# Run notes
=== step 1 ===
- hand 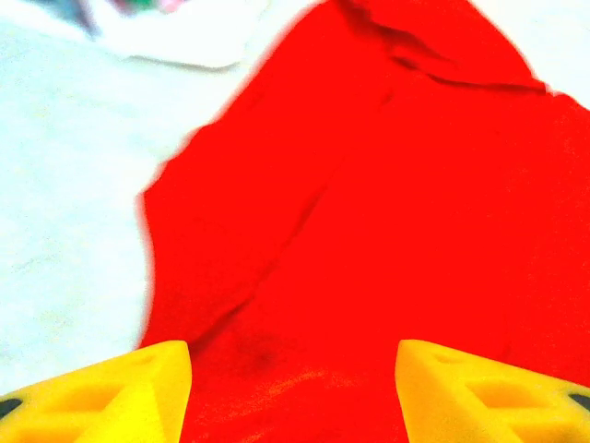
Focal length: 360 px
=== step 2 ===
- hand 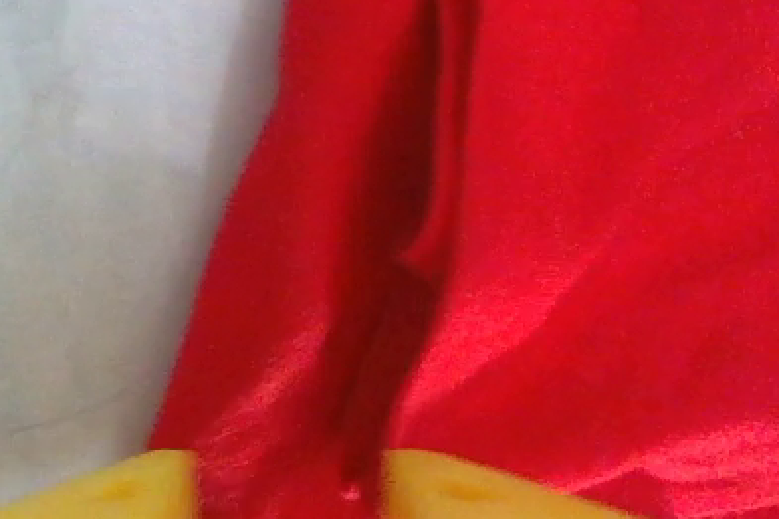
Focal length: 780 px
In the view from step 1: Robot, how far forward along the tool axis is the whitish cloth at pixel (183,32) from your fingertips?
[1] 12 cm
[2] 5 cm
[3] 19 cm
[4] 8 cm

3

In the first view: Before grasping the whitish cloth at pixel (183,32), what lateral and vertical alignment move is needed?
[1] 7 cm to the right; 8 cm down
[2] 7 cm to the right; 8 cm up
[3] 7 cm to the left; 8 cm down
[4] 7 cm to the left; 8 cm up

4

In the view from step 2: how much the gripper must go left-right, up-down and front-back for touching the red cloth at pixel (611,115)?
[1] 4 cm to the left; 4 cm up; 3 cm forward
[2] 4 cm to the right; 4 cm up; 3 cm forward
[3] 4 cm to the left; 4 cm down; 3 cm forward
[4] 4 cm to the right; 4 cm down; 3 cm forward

2

